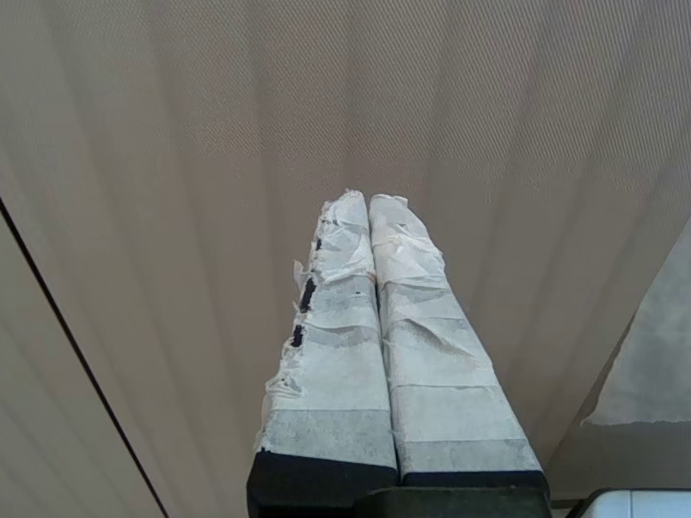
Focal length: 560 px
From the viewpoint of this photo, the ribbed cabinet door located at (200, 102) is 268 mm away.
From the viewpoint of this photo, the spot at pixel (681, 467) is 627 mm away.
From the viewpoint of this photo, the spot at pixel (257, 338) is 395 mm away.
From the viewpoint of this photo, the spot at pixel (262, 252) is 338 mm away.
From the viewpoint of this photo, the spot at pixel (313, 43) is 252 mm away.
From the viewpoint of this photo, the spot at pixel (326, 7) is 242 mm away.
